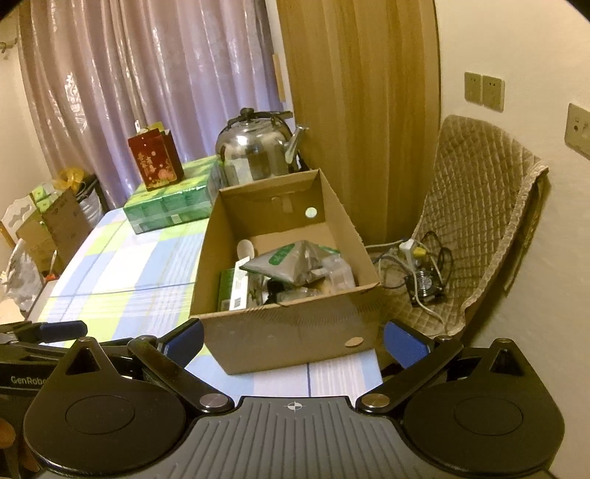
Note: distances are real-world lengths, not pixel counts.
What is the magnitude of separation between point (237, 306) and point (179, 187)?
0.470 m

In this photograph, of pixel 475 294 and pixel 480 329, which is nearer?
pixel 475 294

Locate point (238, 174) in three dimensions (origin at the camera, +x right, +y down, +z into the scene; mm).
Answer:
(-152, -220, 722)

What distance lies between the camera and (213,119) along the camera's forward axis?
1.481 meters

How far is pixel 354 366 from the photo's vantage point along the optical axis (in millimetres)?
341

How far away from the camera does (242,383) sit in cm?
34.5

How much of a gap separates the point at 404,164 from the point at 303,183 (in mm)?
535

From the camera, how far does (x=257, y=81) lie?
134.2 centimetres

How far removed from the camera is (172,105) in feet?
4.489

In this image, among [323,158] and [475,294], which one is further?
[323,158]

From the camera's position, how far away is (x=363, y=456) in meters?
0.039

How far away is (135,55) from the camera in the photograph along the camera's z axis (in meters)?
1.105

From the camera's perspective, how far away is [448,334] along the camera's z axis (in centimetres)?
68.9

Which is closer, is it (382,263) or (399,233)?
(382,263)

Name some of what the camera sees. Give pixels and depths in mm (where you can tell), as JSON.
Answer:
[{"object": "silver foil pouch", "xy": [291, 264], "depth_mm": 403}, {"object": "white spoon", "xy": [245, 251]}]

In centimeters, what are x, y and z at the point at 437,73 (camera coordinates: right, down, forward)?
(47.1, -59.8, 67.0)

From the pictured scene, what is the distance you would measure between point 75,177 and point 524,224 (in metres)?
2.199

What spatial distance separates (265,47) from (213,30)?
32.5 centimetres
